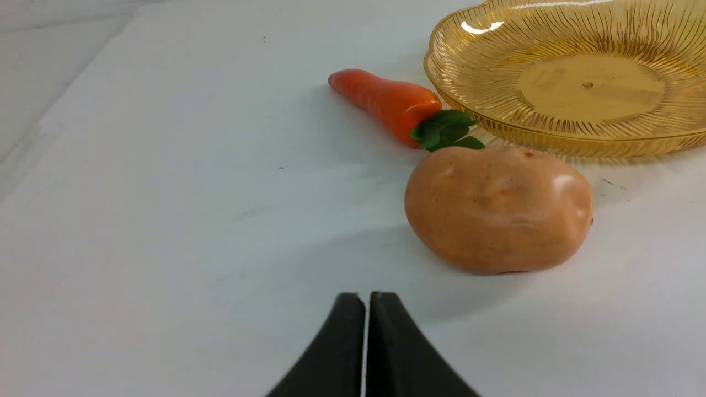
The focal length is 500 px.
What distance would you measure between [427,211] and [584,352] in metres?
0.10

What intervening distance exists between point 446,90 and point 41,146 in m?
0.36

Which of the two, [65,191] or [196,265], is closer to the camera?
[196,265]

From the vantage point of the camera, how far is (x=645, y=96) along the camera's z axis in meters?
0.38

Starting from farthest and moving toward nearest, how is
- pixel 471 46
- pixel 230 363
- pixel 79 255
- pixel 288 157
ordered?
pixel 471 46 > pixel 288 157 > pixel 79 255 > pixel 230 363

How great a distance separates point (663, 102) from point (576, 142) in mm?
118

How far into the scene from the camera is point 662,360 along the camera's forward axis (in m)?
0.23

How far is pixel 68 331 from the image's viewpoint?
0.941ft

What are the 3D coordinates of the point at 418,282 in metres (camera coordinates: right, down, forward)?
(0.036, 0.044, 0.282)

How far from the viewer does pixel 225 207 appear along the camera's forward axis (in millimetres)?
352

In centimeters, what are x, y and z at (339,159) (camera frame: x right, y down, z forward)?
(-1.2, -3.4, 37.6)

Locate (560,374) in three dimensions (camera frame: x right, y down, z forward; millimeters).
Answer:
(95, 79, 233)

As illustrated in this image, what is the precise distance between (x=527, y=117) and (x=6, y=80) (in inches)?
22.16

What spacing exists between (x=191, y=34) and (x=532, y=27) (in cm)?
38.5

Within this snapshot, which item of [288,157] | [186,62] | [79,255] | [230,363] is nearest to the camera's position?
[230,363]

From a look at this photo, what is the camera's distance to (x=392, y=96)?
35.9 cm

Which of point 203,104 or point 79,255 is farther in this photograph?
point 203,104

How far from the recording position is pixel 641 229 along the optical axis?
11.44 inches

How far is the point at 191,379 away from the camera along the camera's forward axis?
0.26 m

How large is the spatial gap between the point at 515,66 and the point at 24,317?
1.328 feet

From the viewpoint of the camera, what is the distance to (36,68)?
1.898 feet

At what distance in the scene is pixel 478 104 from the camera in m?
0.39

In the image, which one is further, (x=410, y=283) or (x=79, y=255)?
(x=79, y=255)
